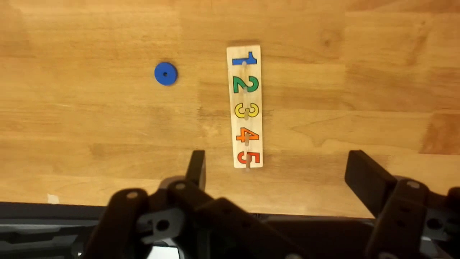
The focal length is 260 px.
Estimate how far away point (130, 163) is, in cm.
52.0
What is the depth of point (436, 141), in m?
0.458
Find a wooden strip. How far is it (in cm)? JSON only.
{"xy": [243, 56], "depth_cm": 42.5}
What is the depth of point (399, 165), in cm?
47.9
